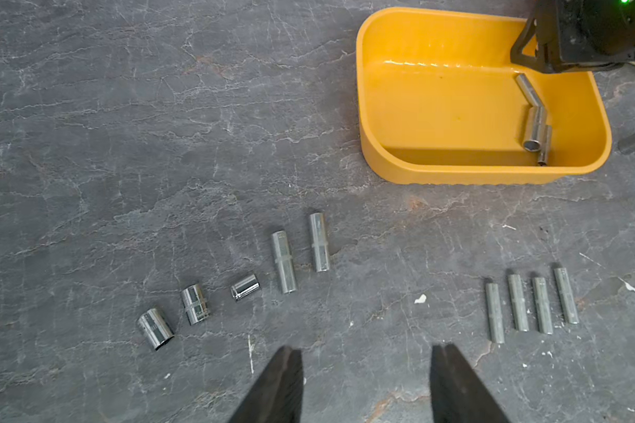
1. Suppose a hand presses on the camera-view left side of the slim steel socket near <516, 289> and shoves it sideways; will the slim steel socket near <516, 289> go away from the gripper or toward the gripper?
away from the gripper
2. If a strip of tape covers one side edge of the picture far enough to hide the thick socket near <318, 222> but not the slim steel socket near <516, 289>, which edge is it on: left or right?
left
